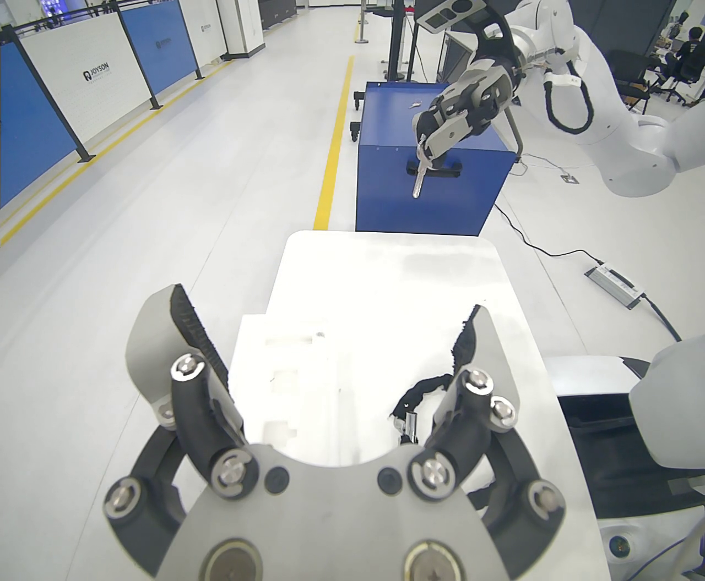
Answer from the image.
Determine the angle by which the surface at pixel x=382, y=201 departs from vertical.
2°.
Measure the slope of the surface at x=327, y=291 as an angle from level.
0°.
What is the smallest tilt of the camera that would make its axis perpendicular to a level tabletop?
41°.
